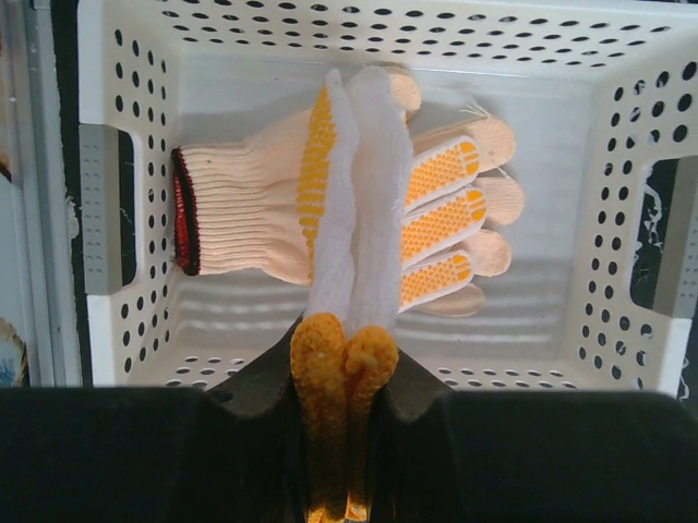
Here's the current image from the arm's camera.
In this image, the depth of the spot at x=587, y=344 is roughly 27.2 centimetres.
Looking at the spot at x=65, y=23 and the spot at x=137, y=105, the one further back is the spot at x=65, y=23.
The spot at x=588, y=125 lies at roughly 27.1 centimetres from the camera.
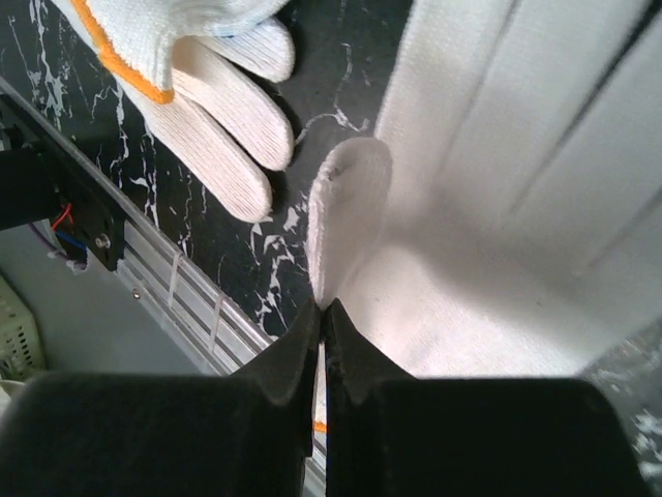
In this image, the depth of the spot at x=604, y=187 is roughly 12.1 centimetres.
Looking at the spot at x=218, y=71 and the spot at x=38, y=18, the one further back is the spot at x=38, y=18.
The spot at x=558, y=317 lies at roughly 14.3 centimetres from the camera.
